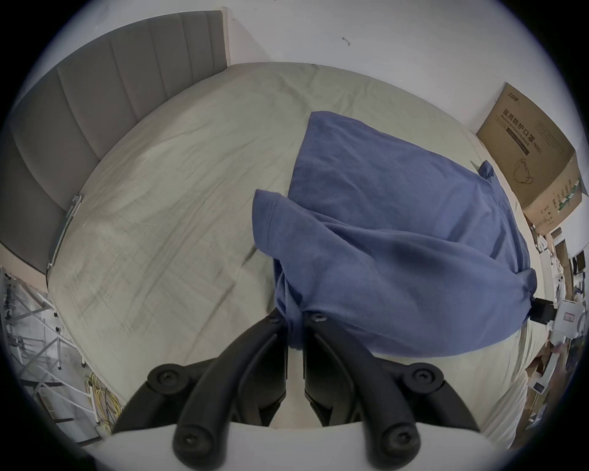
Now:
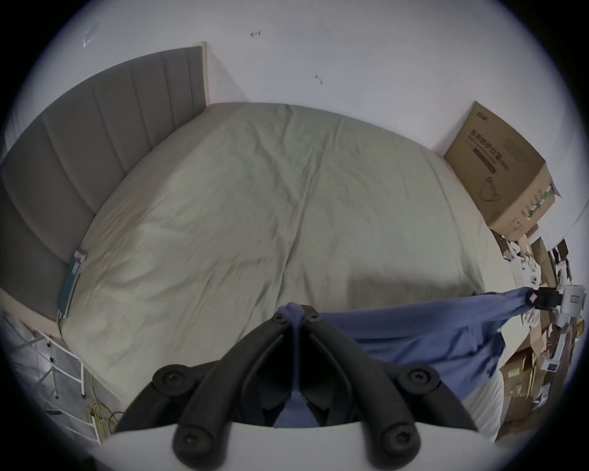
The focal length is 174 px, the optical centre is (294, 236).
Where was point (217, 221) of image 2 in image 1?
[229, 140]
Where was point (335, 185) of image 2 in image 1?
[372, 122]
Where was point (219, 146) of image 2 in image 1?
[239, 87]
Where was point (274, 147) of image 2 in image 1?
[301, 88]
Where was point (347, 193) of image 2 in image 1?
[386, 131]
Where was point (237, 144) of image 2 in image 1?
[259, 85]
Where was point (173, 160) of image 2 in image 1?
[189, 102]
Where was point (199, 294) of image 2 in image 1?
[190, 216]
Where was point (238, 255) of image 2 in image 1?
[250, 170]
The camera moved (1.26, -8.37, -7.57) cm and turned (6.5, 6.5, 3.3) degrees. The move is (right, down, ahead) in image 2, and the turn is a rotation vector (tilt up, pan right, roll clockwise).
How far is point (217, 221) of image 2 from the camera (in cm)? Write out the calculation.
In image 1: (229, 140)
Lens distortion: too large to triangulate
Estimated depth ~ 30.0 cm
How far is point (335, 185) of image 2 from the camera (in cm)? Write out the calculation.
In image 1: (372, 122)
Lens distortion: too large to triangulate
Estimated depth ~ 39.6 cm
